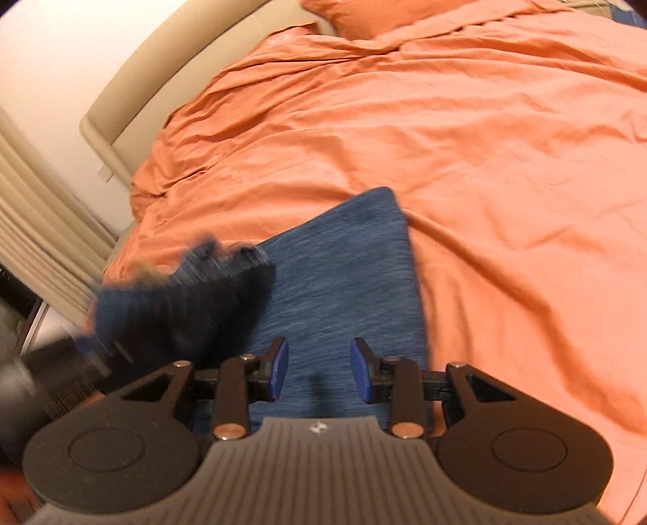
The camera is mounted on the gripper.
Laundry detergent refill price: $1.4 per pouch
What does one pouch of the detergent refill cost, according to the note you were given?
$1.4
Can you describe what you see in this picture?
A folded piece of blue denim-like fabric lies on a bed with orange bedding and a beige headboard, with a dark gripper in the foreground and a blurred dark device at the left.
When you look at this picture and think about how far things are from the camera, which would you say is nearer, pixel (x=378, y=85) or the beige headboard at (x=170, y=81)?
pixel (x=378, y=85)
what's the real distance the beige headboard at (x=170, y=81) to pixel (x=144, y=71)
about 0.145 meters
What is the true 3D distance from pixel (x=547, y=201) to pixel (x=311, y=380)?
about 0.214 meters
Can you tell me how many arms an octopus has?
Eight
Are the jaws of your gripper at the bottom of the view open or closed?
Open
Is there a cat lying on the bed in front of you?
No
